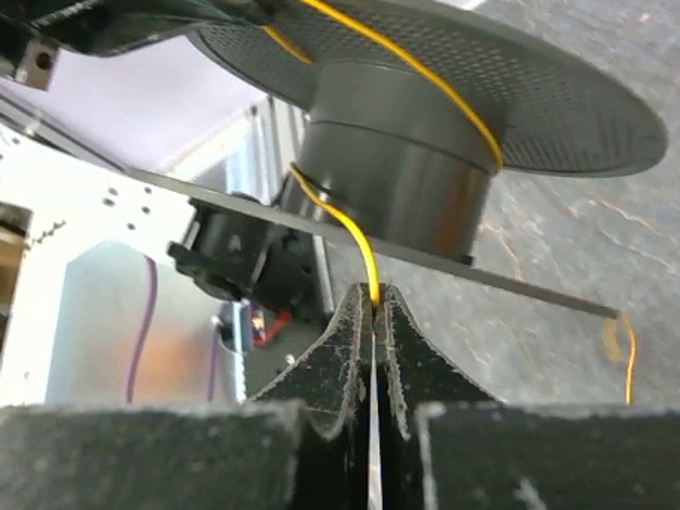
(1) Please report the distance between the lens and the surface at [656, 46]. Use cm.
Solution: 48.2 cm
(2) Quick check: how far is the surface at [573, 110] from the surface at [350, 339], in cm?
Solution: 13.0 cm
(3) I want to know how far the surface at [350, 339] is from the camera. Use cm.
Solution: 10.7 cm
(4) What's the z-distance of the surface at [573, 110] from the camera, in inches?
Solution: 7.5 in
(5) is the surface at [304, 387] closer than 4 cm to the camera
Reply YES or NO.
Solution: NO
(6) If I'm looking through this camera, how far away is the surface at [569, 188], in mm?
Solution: 480 mm
